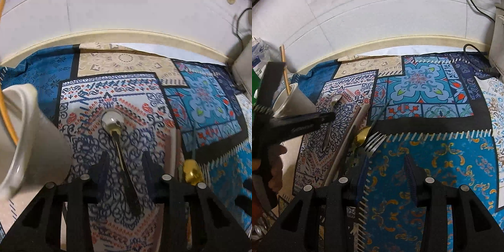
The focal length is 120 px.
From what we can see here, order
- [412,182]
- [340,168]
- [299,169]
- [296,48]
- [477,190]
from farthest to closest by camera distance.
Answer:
[296,48]
[299,169]
[340,168]
[477,190]
[412,182]

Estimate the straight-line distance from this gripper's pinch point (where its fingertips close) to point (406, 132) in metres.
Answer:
0.076

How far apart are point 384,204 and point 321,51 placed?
0.487 m

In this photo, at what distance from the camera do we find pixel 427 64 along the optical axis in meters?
0.249

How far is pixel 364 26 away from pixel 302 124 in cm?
32.9

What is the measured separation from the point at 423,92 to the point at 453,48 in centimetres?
21.8

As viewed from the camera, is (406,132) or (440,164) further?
(406,132)

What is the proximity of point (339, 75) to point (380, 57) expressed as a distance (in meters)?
0.136

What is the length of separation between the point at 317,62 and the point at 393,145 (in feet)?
1.394

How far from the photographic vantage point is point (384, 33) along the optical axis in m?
0.281

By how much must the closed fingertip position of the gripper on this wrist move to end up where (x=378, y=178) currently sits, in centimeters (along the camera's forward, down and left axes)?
(3.9, 4.0, 0.9)

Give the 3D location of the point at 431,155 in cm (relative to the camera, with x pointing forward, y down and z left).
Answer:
(15.9, 4.3, -7.8)

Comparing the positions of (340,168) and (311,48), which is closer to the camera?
(340,168)

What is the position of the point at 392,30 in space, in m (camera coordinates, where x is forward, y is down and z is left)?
(0.268, -0.280, -0.038)

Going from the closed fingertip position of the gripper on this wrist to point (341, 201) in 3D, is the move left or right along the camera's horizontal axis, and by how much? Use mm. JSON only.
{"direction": "left", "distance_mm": 31}

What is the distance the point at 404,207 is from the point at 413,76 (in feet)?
0.826

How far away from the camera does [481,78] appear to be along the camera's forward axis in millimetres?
179

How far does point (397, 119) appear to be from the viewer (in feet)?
0.666

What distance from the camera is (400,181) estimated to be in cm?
15.6

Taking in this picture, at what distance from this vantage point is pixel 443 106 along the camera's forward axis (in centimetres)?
18.8

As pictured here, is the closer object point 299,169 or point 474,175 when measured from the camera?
point 474,175

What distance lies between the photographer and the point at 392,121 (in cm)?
20.4

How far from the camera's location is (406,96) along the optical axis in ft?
0.716

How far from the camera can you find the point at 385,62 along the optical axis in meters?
0.294

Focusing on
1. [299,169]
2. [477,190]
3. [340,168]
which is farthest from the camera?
[299,169]

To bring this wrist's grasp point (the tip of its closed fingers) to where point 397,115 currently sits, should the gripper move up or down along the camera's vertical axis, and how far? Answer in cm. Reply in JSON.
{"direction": "up", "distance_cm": 5.7}

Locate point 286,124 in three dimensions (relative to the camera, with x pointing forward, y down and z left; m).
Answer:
(0.098, -0.002, 0.096)
